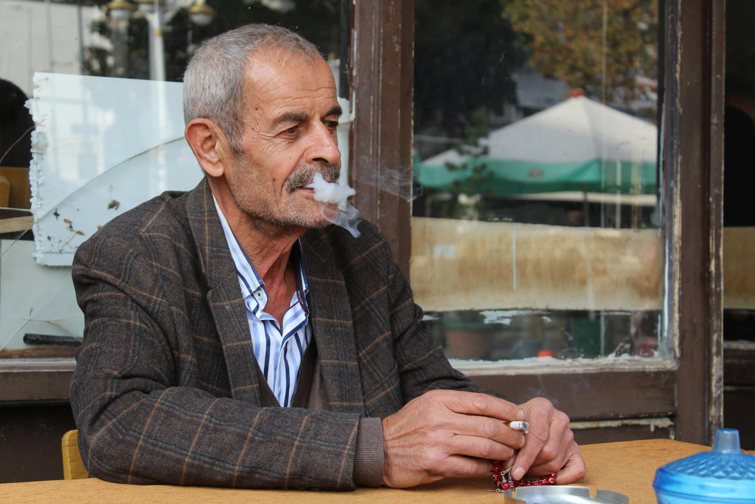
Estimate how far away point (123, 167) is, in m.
2.04
